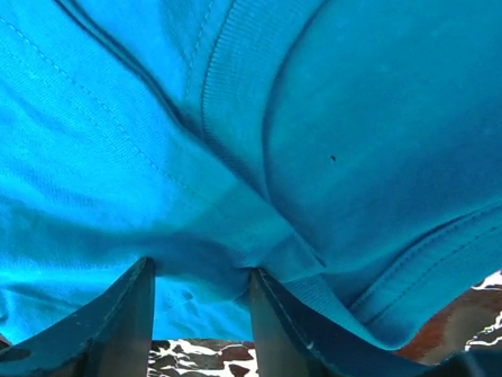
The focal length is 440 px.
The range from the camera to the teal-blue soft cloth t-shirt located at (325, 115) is 4 in.
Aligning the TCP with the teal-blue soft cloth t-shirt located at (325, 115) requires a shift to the right.
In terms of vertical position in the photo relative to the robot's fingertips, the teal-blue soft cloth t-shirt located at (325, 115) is further up.
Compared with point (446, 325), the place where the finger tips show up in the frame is higher.
